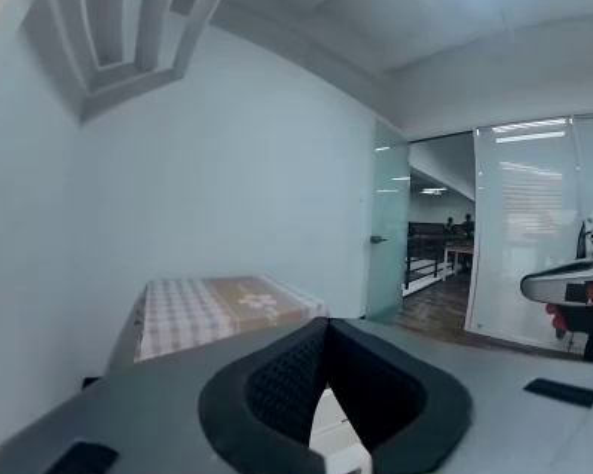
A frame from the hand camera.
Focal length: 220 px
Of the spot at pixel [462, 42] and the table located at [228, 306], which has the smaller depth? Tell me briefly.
Looks like the table located at [228, 306].
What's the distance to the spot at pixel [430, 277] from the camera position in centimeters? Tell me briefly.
389 cm from the camera.
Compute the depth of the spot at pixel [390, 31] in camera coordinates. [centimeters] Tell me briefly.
Approximately 175 cm.
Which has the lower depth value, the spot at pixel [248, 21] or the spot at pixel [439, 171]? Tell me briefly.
The spot at pixel [248, 21] is closer.
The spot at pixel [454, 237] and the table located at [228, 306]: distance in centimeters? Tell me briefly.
~427 cm
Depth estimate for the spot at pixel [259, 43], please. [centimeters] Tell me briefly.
It's 147 cm away.
